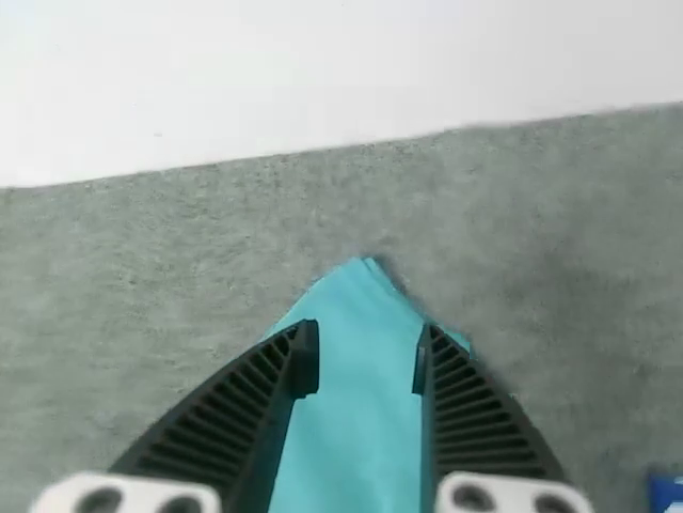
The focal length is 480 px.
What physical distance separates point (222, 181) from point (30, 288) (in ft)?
0.574

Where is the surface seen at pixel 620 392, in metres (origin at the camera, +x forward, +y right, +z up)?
(0.294, 0.164, -0.082)

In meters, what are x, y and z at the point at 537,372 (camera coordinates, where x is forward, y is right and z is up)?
(0.306, 0.118, -0.073)

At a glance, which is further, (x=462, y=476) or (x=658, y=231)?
(x=658, y=231)

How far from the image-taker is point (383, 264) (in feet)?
1.161

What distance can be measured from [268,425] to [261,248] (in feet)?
0.936

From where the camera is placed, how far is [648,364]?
0.298m

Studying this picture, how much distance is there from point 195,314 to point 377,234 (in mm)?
148

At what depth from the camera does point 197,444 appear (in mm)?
87

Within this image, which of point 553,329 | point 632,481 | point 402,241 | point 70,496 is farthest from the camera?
point 402,241

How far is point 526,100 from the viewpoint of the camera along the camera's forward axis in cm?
37.8

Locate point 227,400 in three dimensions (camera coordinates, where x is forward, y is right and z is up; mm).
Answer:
(99, -25, -29)

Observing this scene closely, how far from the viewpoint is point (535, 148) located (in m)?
0.376

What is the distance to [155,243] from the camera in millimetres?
390

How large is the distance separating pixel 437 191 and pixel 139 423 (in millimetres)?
271

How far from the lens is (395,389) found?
1.034ft

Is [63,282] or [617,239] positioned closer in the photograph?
[617,239]

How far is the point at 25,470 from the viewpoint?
32.8cm

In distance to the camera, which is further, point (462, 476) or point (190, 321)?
point (190, 321)

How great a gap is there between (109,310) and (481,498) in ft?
1.179

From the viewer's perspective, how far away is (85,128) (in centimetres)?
40.1

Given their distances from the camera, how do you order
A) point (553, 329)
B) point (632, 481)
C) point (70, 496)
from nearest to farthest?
1. point (70, 496)
2. point (632, 481)
3. point (553, 329)

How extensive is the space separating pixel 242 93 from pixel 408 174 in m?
0.143
